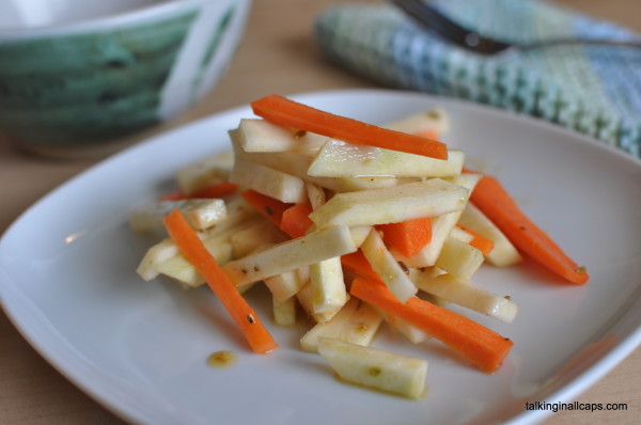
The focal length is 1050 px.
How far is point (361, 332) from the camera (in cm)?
30.3
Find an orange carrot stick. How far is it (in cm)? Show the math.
Location: (343, 127)
Edge pixels: (251, 104), (446, 153)
Apparent size = sqrt((446 - 251)**2 + (153 - 104)**2) = 201 px
True size ~ 6.0 cm
Distance = focal length * true size / apparent size = 1050 * 6.0 / 201 = 31.3 cm
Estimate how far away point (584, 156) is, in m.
0.371
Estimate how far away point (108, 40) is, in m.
0.390
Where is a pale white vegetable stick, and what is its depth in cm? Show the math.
Location: (302, 167)
Edge pixels: (234, 147), (405, 182)
Apparent size = sqrt((405 - 234)**2 + (182 - 147)**2) = 175 px
True size ~ 5.3 cm
Distance = focal length * true size / apparent size = 1050 * 5.3 / 175 = 31.8 cm
